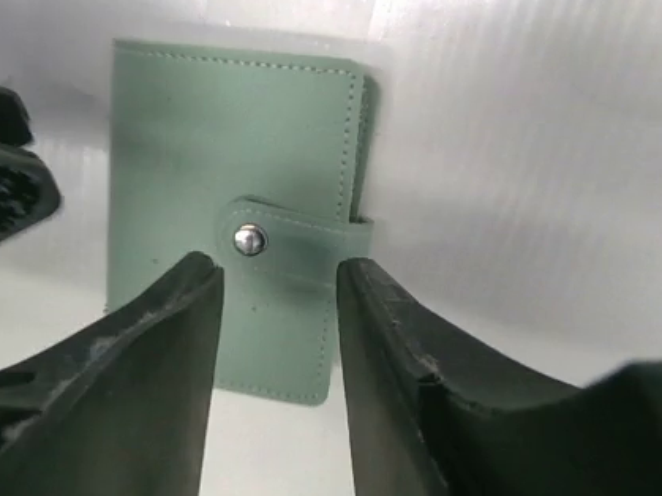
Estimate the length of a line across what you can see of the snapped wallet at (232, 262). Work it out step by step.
Actual size ≈ 10.9 cm
Edge pixels: (223, 387), (249, 50)
Size in pixels = √((249 − 223)² + (387 − 50)²) = 338 px
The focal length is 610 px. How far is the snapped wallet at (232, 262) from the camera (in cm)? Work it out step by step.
Distance = focal length × actual size ÷ size in pixels = 610 × 10.9 ÷ 338 = 19.7 cm
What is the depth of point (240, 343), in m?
0.195
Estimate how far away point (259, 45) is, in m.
0.180
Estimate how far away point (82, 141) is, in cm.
19.9
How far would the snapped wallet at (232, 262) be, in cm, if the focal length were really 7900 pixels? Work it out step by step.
Distance = focal length × actual size ÷ size in pixels = 7900 × 10.9 ÷ 338 = 254.8 cm
